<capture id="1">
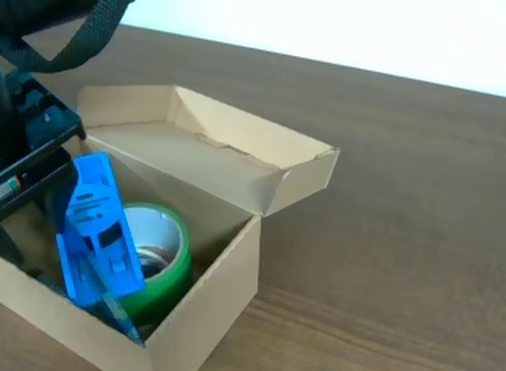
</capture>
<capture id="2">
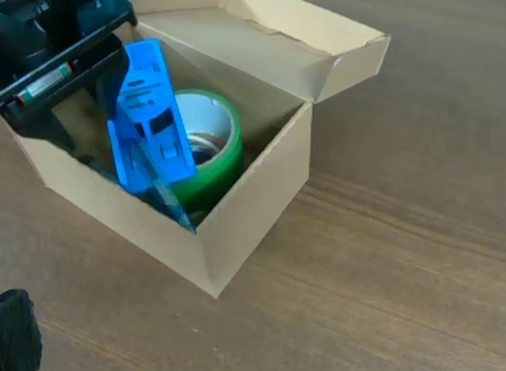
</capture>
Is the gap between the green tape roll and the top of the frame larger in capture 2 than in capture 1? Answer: no
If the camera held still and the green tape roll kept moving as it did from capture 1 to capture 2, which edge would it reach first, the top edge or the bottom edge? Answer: the top edge
